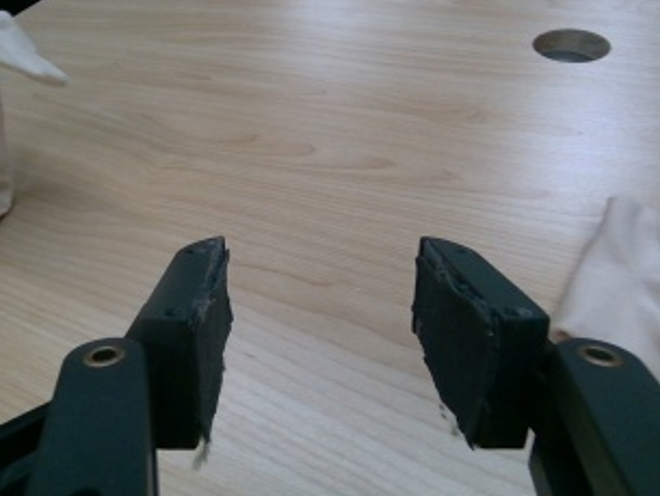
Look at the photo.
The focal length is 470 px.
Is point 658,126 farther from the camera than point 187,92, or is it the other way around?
Point 187,92
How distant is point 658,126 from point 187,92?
12.2 inches
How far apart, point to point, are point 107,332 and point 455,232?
7.0 inches
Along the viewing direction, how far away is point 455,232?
9.6 inches
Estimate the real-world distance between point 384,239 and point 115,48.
13.1 inches
